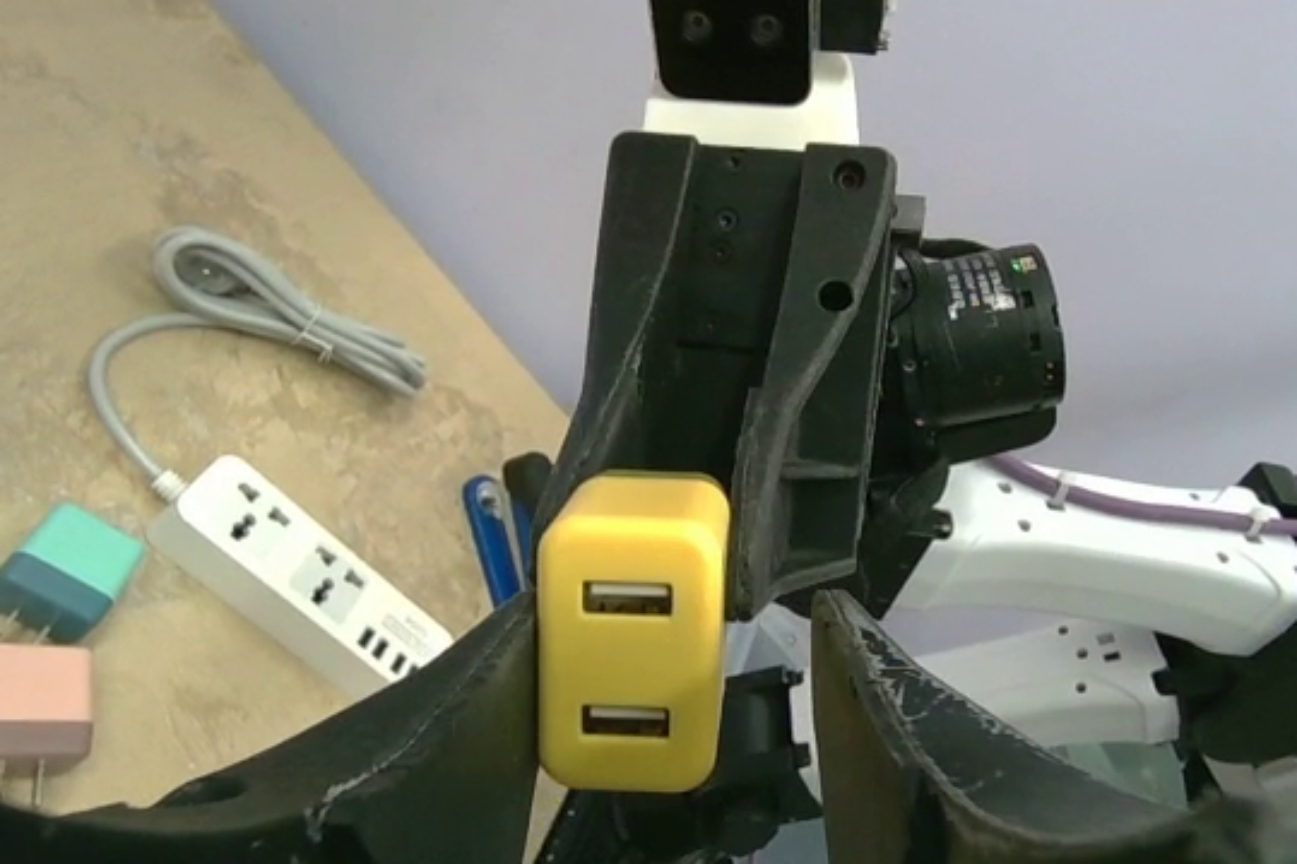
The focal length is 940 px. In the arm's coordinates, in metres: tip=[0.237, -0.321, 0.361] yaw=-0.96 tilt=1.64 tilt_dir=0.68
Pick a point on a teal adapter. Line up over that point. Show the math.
Teal adapter: at (66, 576)
Spot straight below the gripper: (682, 610)
Error right in the image ≈ -0.043 m
Error up in the image ≈ 0.160 m
Image right, in the arm's axes = (cos(yaw), sin(yaw)) = (cos(-0.96), sin(-0.96)) = (0.574, -0.819)
Image up, in the arm's axes = (-sin(yaw), cos(yaw)) = (0.819, 0.574)
Move = error right × image right + error up × image up = -0.043 × (0.574, -0.819) + 0.160 × (0.819, 0.574) = (0.106, 0.127) m
Target = tip + move = (0.237, -0.321) + (0.106, 0.127) = (0.343, -0.194) m
Distance to move = √(0.106² + 0.127²) = 0.165 m
Already lined up (within 0.02 m)? 0.165 ≥ 0.02, so no
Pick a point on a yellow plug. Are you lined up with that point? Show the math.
Yellow plug: at (634, 554)
Spot straight below the gripper: (682, 610)
Error right in the image ≈ -0.022 m
Error up in the image ≈ -0.011 m (measured parallel to the ground, though from here the point appears above the landing spot)
Image right, in the arm's axes = (cos(yaw), sin(yaw)) = (cos(-0.96), sin(-0.96)) = (0.574, -0.819)
Image up, in the arm's axes = (-sin(yaw), cos(yaw)) = (0.819, 0.574)
Move = error right × image right + error up × image up = -0.022 × (0.574, -0.819) + (-0.011) × (0.819, 0.574) = (-0.022, 0.012) m
Target = tip + move = (0.237, -0.321) + (-0.022, 0.012) = (0.215, -0.309) m
Distance to move = √((-0.022)² + 0.012²) = 0.025 m
Lined up (within 0.02 m)? 0.025 ≥ 0.02, so no
